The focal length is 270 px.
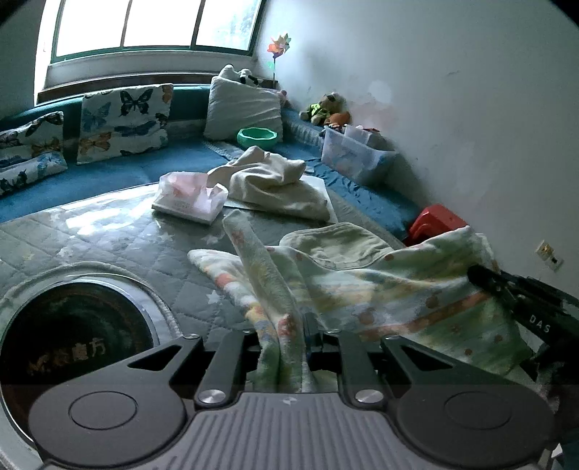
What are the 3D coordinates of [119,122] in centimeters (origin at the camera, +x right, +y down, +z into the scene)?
(-103.6, -80.0, 123.7)

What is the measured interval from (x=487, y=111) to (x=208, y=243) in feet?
5.096

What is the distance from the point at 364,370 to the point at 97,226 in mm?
468

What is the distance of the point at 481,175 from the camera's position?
1.173 meters

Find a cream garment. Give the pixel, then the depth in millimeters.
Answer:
[278,180], 534 millimeters

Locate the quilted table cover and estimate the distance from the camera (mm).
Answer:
[119, 238], 366 mm

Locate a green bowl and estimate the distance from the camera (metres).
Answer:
[257,136], 1.700 metres

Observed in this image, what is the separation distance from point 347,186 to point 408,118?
0.623 m

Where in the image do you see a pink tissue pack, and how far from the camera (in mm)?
[191,197], 418 mm

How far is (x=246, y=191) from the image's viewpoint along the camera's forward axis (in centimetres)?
50.5

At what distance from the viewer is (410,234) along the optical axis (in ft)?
4.342

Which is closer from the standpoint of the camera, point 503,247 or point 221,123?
point 503,247

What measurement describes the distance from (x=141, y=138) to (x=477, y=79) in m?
2.013

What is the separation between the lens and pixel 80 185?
0.997m

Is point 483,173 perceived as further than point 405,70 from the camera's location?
No

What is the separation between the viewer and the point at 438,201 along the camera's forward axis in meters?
1.428

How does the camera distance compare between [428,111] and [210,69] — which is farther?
[210,69]

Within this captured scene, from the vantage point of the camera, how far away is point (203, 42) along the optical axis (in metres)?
1.924

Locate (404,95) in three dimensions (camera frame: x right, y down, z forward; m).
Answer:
(0.710, -1.007, 1.375)

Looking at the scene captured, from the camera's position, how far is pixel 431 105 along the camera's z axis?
49.97 inches

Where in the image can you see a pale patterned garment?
[362, 285]

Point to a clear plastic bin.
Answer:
(355, 155)

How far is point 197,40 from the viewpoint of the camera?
6.168ft
